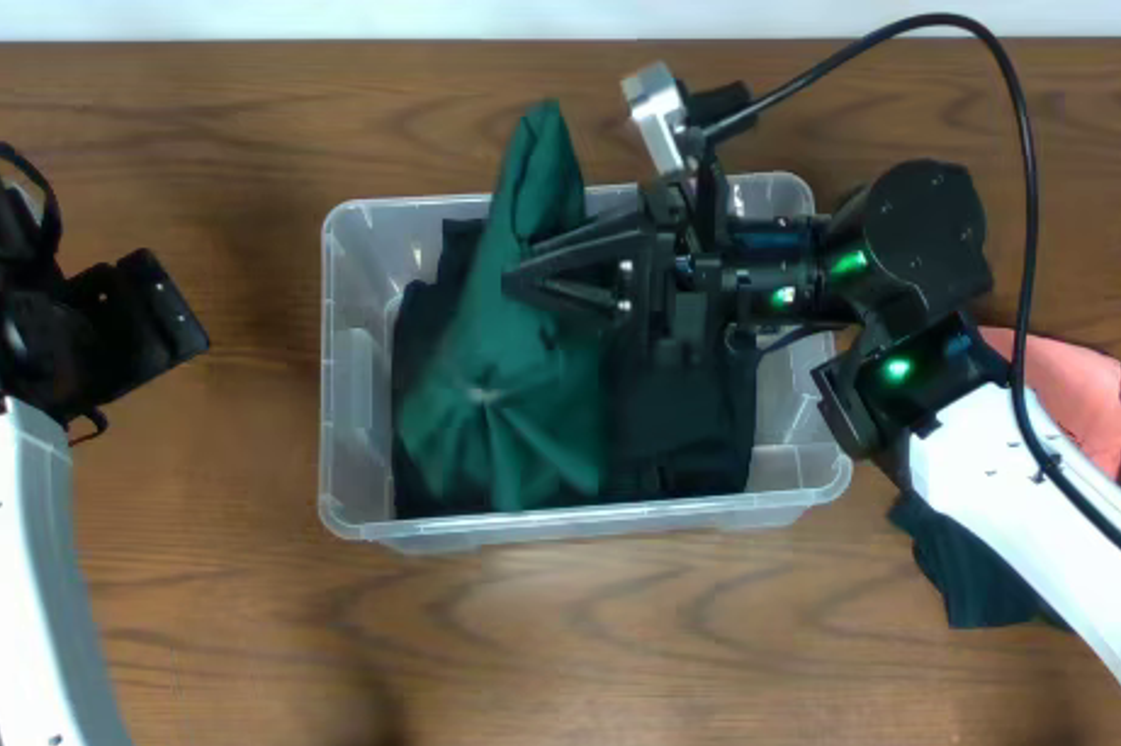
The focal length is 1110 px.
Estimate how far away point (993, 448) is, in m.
0.517
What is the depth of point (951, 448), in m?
0.524
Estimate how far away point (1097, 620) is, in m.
0.475
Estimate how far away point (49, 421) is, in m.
0.462
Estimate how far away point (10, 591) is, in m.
0.410
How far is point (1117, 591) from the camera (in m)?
0.460
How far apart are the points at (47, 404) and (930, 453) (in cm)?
39.5
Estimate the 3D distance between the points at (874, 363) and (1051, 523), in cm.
12.7
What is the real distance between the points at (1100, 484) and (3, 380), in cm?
46.0
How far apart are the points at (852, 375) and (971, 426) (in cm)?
6.8
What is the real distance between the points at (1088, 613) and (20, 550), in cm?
43.3
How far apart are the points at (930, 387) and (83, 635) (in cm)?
39.3
